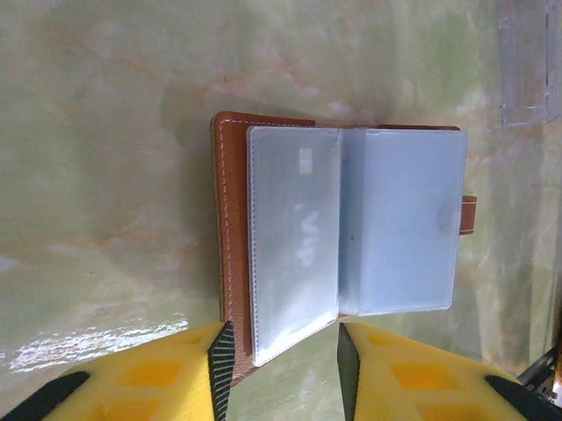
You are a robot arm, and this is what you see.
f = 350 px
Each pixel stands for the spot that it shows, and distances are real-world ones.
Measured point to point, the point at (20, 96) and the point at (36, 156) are 17 millimeters apart.
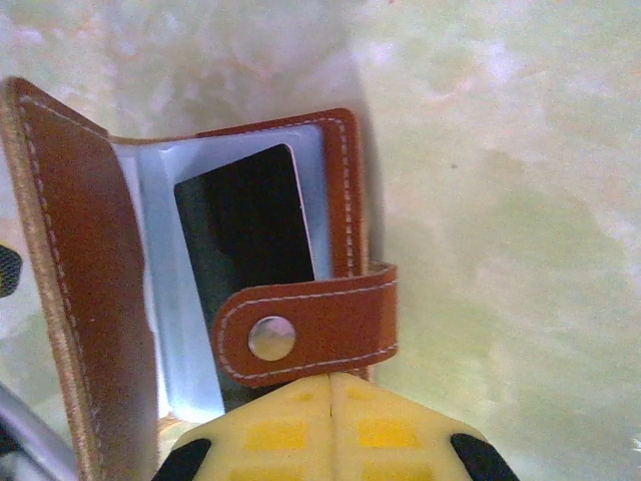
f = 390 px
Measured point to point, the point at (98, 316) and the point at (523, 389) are 101 millimeters apart.
